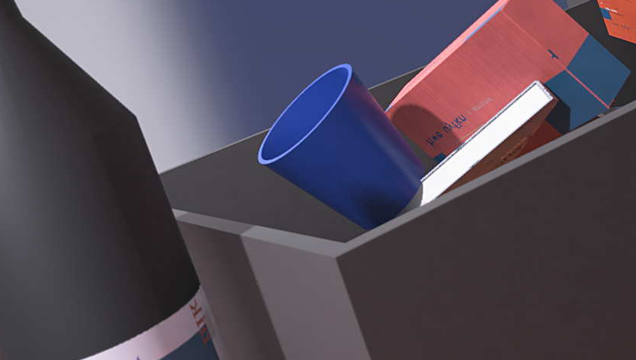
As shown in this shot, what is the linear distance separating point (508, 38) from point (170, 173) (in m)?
0.287

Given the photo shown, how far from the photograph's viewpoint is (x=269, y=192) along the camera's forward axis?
0.685 m

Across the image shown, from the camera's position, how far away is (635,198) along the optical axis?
33.4cm

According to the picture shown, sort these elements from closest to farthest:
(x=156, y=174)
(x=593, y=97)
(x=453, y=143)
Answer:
1. (x=156, y=174)
2. (x=593, y=97)
3. (x=453, y=143)

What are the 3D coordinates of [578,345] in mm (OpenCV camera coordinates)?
(103, 66, 322)

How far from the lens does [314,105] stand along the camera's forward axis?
22.66 inches

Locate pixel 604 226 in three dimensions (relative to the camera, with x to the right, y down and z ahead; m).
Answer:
(0.115, 0.018, 0.327)

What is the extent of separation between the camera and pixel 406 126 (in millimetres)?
636

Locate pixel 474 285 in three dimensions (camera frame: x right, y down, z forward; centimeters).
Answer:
(5.7, 3.9, 29.8)

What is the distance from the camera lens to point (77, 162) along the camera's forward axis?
302mm

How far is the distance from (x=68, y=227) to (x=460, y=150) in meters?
0.297

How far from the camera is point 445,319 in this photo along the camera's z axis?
0.293 metres

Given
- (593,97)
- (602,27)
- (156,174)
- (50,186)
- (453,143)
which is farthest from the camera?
(602,27)

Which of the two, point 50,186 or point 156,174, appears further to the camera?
point 156,174

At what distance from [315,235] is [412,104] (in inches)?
6.27

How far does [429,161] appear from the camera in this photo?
0.757m

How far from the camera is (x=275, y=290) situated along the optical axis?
0.338 meters

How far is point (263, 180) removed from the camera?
2.239 ft

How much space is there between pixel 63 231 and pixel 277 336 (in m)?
0.108

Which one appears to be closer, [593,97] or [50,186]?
[50,186]

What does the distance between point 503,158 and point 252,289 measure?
25.9 cm

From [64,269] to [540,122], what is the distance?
34.2 centimetres
